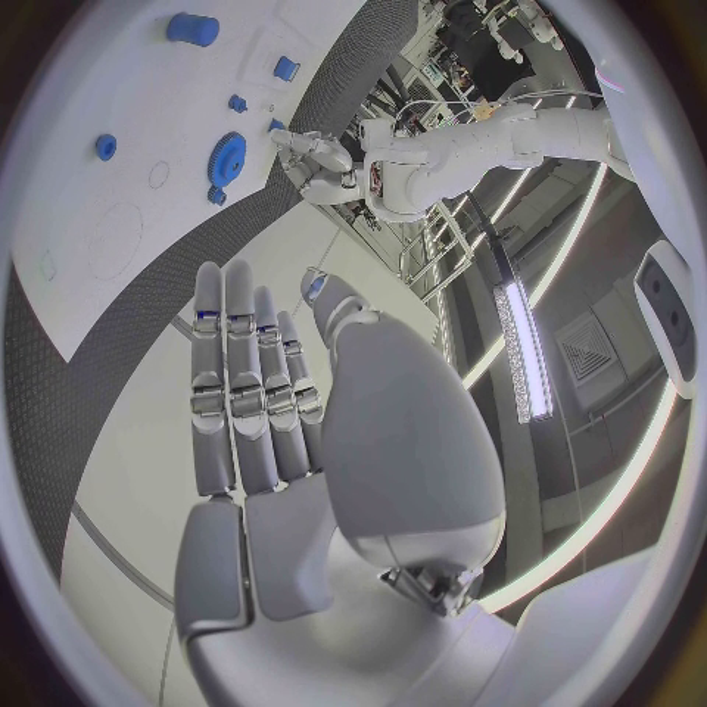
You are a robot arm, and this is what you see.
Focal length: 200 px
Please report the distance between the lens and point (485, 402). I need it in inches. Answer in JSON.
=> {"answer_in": 80.9}
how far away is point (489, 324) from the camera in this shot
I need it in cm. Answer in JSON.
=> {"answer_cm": 220.4}
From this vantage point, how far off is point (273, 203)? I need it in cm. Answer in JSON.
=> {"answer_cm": 45.2}
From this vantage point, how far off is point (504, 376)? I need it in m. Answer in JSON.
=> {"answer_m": 1.874}
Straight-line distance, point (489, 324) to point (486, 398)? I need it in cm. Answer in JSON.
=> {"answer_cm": 77.1}
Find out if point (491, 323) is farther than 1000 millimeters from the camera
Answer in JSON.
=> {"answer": true}
